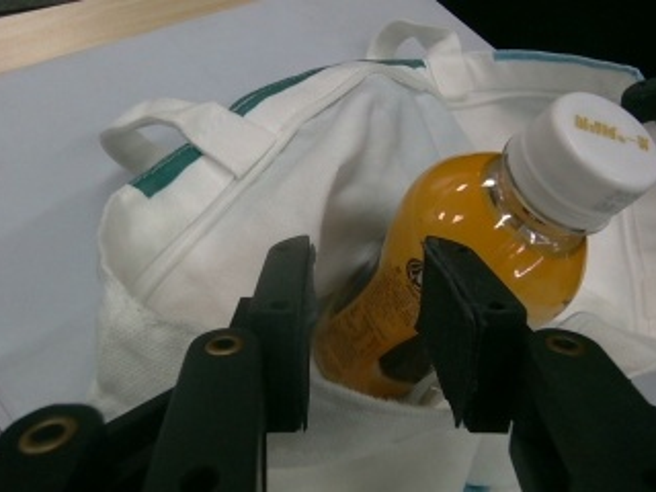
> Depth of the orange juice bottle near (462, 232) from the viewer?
Roughly 110 millimetres
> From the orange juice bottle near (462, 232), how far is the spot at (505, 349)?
Roughly 42 millimetres
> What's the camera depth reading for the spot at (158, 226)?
Roughly 153 millimetres
